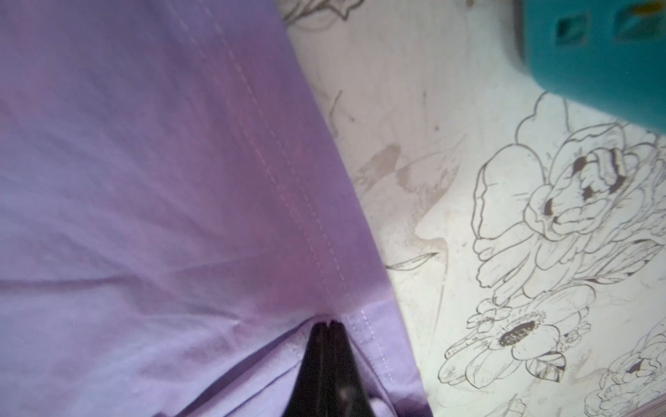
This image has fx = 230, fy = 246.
depth of the teal plastic basket at 594,54 (mm): 53
distance camera to the spot at 545,123 (mm): 87
the spot at 214,390 z-depth (mm): 101
farther from camera (the spot at 396,127 vs the spot at 569,362): spot at 569,362
d_depth(the spot at 517,270, the spot at 475,191) (mm): 23
depth of the spot at 429,211 (mm): 91
the teal plastic basket at 594,54 / the spot at 517,270 distance (mm): 93
